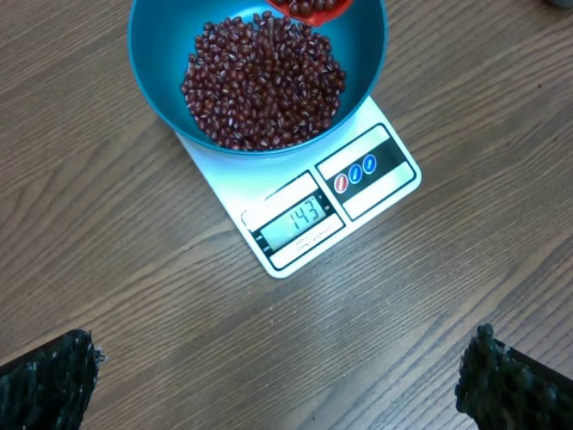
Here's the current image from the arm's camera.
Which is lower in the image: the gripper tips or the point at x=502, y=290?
The gripper tips.
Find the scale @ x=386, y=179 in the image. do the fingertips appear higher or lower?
Lower.
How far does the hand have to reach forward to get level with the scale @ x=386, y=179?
23.0 cm.
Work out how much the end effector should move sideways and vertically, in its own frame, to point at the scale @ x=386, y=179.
Right 8.3 cm and down 4.2 cm.
